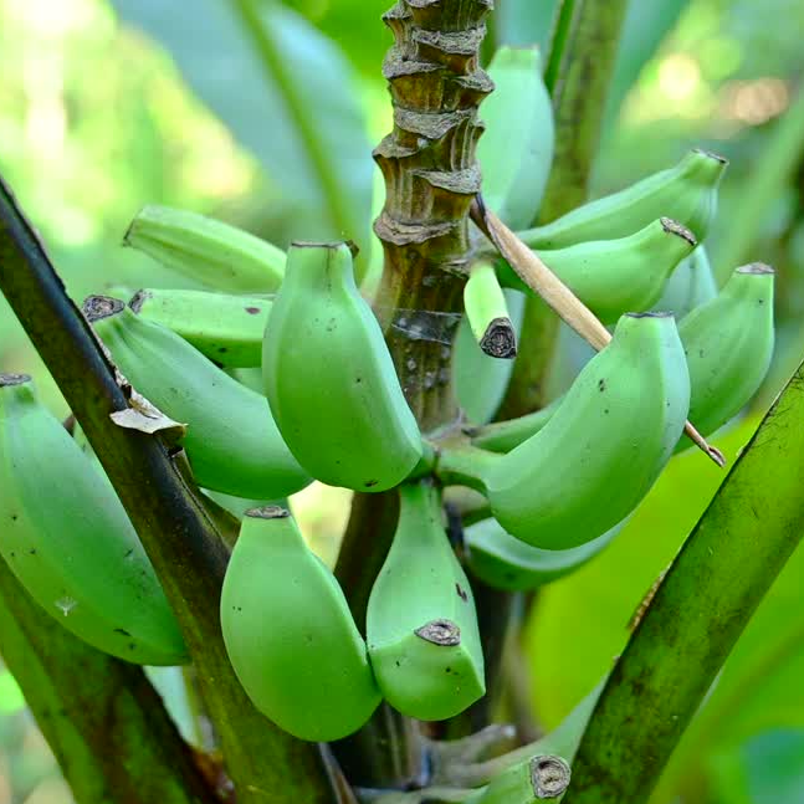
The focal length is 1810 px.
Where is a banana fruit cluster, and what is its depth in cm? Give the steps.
Location: (353, 430)
Edge pixels: (73, 634), (761, 265)
Apparent size = sqrt((761 - 73)**2 + (634 - 265)**2) = 781 px
Actual size ~ 22.1 cm
Depth = focal length * actual size / apparent size = 1810 * 22.1 / 781 = 51.2 cm
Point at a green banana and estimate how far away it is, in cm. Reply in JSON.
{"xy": [67, 527], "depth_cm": 50.2}
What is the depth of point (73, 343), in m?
0.486
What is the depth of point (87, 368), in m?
0.486
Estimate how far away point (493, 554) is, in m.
0.585
